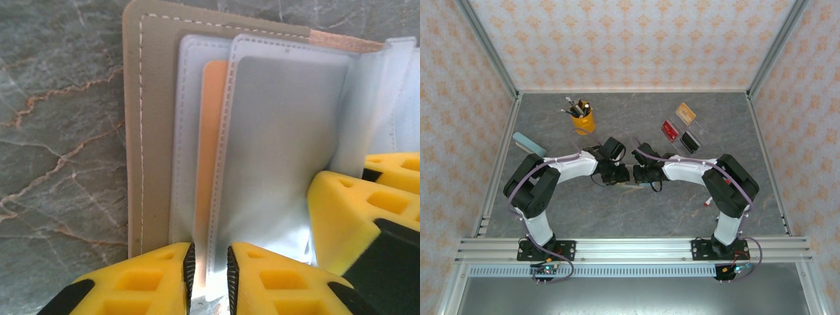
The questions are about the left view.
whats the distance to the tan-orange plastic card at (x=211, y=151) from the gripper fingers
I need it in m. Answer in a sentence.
Right now, the tan-orange plastic card at (x=211, y=151) is 0.039 metres from the gripper tips.

